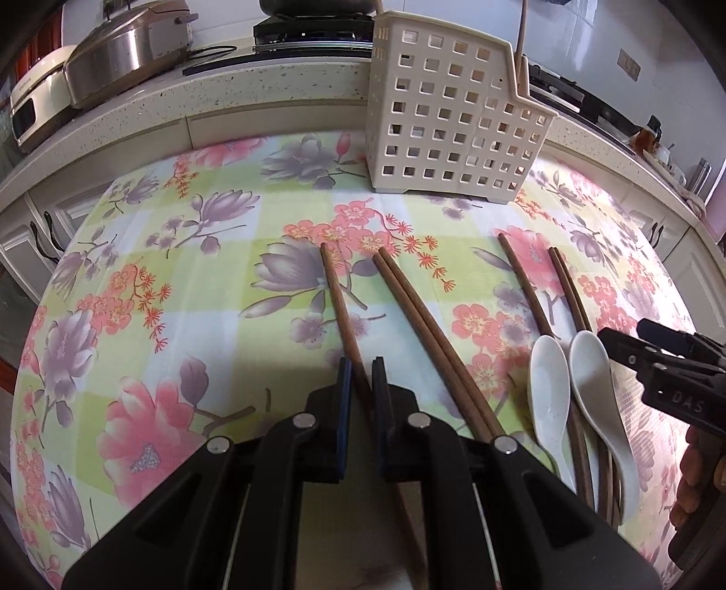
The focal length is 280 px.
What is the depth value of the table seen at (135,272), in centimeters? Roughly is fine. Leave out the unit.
16
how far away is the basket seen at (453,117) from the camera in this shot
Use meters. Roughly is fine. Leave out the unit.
0.16
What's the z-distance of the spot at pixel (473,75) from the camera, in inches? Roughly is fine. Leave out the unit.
5
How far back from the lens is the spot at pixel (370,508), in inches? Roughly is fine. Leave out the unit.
4
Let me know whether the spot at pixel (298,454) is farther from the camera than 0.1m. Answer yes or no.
no
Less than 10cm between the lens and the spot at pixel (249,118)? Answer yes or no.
no
